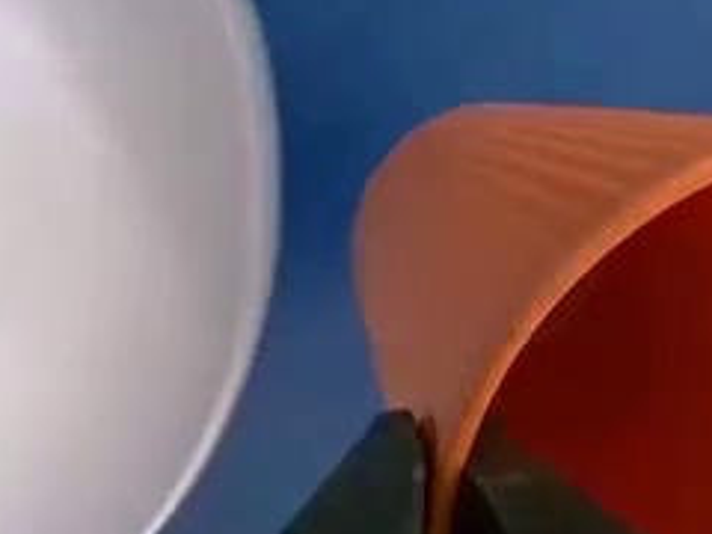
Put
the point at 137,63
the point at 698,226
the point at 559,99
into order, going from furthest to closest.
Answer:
the point at 559,99
the point at 137,63
the point at 698,226

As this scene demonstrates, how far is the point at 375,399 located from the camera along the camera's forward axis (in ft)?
0.893

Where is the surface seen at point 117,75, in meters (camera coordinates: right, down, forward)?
(-0.056, -0.045, 0.230)

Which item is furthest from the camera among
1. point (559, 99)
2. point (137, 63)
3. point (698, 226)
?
point (559, 99)

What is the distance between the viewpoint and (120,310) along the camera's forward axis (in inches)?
9.42

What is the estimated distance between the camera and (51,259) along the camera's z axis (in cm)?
23.9

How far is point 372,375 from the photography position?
271 mm

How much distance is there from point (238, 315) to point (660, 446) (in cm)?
9.9

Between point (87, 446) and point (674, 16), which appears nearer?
point (87, 446)

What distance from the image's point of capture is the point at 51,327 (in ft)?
0.788

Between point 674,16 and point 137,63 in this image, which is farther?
point 674,16

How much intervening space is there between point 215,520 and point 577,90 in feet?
0.516

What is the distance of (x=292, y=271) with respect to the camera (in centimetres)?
26.3

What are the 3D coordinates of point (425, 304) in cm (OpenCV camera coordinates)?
(0.9, 0.5, 12.1)

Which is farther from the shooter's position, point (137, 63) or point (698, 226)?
point (137, 63)

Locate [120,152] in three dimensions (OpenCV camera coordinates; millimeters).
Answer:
(-57, -27, 236)

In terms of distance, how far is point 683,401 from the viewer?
0.162 m

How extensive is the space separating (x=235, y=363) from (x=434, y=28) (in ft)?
0.358

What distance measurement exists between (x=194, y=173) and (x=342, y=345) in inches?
2.73

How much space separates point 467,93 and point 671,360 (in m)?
0.123

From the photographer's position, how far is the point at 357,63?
0.859 feet

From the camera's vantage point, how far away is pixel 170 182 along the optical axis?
0.231 metres

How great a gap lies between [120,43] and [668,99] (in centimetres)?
15.5
